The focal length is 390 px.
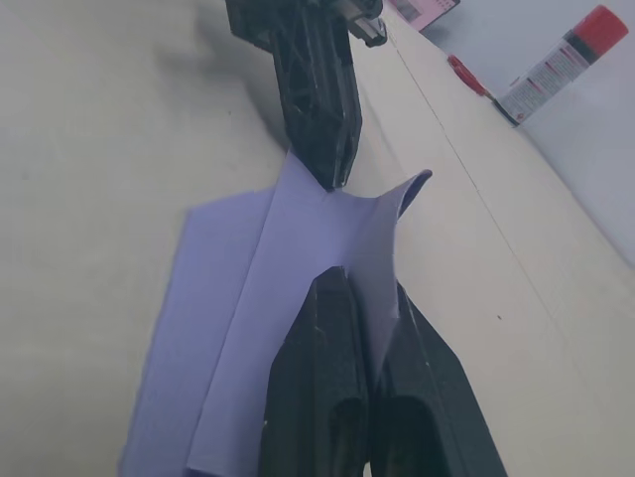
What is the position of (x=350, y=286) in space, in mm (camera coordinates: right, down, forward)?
(7, 12, 92)

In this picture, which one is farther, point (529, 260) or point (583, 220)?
point (583, 220)

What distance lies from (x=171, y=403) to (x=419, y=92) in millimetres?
365

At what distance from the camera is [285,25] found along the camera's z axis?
0.15 metres

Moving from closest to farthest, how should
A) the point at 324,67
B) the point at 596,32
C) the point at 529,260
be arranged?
the point at 324,67 → the point at 529,260 → the point at 596,32

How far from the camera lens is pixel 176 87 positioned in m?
0.15

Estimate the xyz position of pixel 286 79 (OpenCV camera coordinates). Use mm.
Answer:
(-13, -61, 154)

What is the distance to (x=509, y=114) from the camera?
2.000 feet

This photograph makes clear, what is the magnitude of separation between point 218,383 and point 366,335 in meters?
0.04

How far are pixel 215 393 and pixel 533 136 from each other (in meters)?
0.74

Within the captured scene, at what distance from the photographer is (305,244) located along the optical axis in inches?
4.91

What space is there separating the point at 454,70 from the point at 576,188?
0.29 metres

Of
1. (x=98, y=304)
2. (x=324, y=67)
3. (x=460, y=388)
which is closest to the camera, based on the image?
(x=460, y=388)

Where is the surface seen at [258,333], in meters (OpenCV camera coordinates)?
(-0.015, 0.024, 0.096)

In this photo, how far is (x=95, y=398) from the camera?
0.07 metres

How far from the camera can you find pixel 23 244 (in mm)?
84

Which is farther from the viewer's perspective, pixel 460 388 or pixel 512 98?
pixel 512 98

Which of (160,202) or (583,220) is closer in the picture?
(160,202)

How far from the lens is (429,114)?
353 mm

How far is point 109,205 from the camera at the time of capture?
0.10 m

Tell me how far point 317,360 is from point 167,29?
0.16 m

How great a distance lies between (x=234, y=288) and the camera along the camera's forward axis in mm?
105
